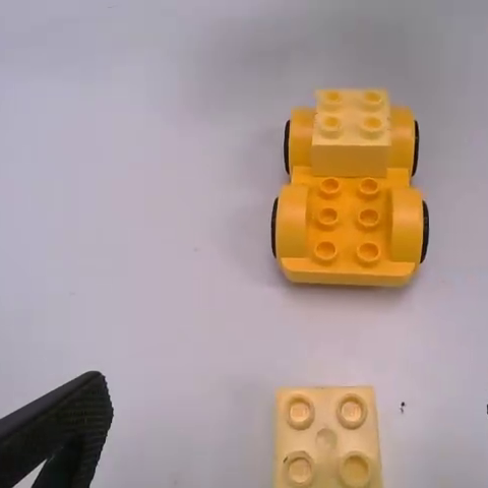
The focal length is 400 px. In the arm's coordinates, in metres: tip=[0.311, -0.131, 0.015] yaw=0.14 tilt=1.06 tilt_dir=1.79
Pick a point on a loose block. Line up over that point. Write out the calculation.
Loose block: pixel (327, 436)
Going straight down, the gripper lands at: (316, 419)
Gap right in the picture: about 0.003 m
Gap up in the picture: about -0.005 m
Picture right, in the arm's axes = (cos(yaw), sin(yaw)) = (cos(0.14), sin(0.14)) = (0.990, 0.140)
Picture up, in the arm's axes = (-sin(yaw), cos(yaw)) = (-0.140, 0.990)
Move = gap right * picture right + gap up * picture up = 0.003 * (0.990, 0.140) + (-0.005) * (-0.140, 0.990) = (0.004, -0.005) m
Goal = tip + move = (0.311, -0.131) + (0.004, -0.005) = (0.315, -0.136) m
Length of the move = sqrt(0.004^2 + (-0.005)^2) = 0.006 m
Lined up to begin with (within 0.02 m)? 0.006 < 0.02, so yes
